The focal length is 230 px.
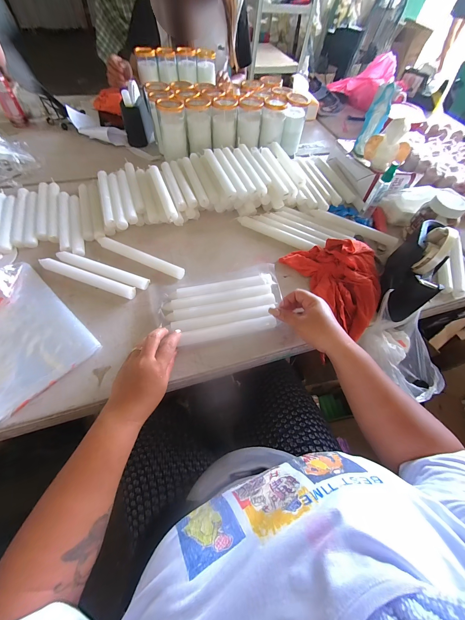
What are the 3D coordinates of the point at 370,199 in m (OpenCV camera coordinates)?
(0.337, -0.269, 0.567)

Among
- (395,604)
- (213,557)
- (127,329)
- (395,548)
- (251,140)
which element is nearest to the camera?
(395,604)

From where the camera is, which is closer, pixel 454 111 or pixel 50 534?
pixel 50 534

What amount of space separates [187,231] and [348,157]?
0.51m

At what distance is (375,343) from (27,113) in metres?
1.30

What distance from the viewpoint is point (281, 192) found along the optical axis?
53.2cm

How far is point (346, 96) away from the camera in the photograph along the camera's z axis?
3.454ft

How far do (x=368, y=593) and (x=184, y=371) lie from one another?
11.85 inches

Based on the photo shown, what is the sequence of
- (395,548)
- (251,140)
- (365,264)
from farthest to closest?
(251,140) → (365,264) → (395,548)

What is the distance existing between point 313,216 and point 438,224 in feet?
0.80

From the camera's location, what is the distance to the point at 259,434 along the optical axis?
48.4 cm

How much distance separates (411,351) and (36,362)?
68.2 centimetres

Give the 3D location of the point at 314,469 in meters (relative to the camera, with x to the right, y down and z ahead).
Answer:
(0.085, 0.166, 0.242)

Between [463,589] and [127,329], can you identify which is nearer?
[463,589]

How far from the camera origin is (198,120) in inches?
25.33

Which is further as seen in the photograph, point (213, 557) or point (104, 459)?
point (104, 459)

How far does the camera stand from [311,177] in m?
0.62

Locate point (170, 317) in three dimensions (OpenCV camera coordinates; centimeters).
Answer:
(-10.8, 1.3, 40.8)

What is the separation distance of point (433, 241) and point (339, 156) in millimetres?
421

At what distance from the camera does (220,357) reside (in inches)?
15.90

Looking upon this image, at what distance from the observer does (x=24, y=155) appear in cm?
64.9

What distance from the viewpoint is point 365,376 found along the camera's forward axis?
1.059 feet

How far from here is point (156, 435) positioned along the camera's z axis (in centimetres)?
49.4
